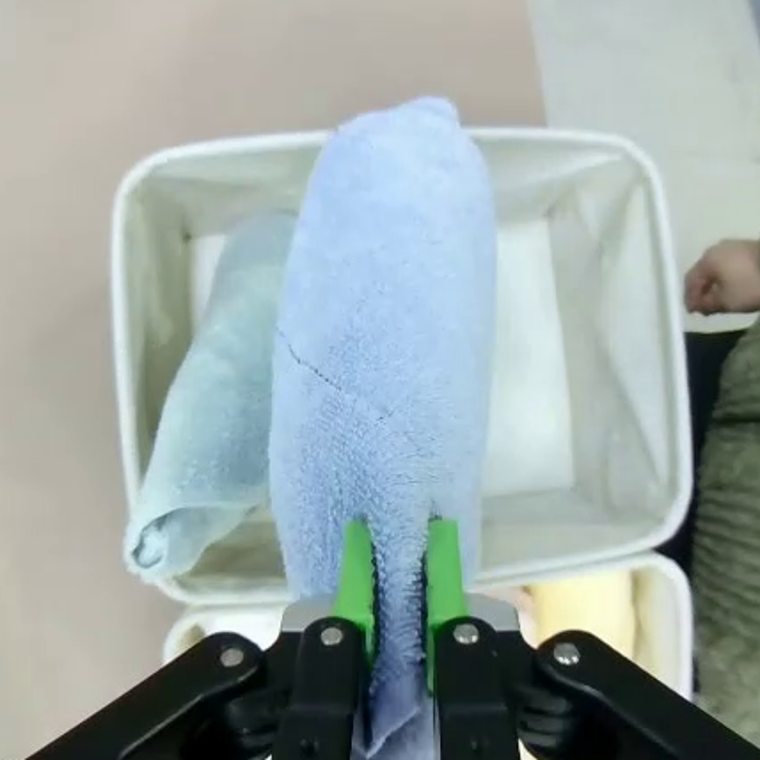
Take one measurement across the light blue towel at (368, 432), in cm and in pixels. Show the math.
True size ≈ 5.6 cm
Edge pixels: (273, 426), (483, 440)
Size in pixels = √((483 - 273)² + (440 - 426)²) = 210 px
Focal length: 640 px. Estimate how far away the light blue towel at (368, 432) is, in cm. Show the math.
Depth = focal length × true size / size in pixels = 640 × 5.6 / 210 = 17.1 cm
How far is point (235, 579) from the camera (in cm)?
30.4
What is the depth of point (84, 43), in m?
0.415
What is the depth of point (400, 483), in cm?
14.7
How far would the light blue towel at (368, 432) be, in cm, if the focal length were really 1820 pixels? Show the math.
Depth = focal length × true size / size in pixels = 1820 × 5.6 / 210 = 48.5 cm
